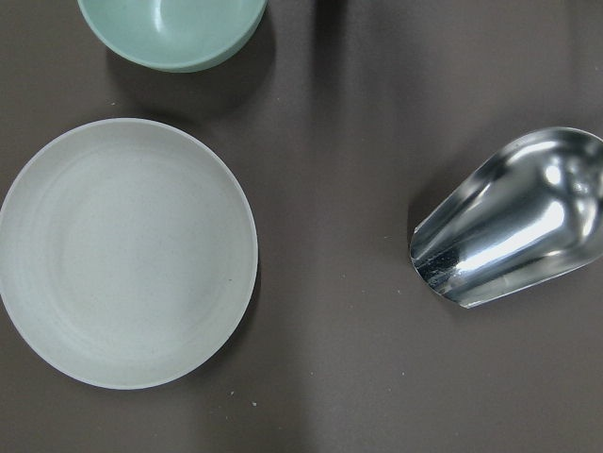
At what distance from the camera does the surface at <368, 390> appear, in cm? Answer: 33.8
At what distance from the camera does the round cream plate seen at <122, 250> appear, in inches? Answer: 13.7
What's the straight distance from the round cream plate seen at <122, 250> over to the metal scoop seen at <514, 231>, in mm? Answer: 298
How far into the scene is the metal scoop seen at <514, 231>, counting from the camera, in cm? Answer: 31.0
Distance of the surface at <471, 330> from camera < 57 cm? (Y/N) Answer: Y
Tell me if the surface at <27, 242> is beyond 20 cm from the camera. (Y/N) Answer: Y
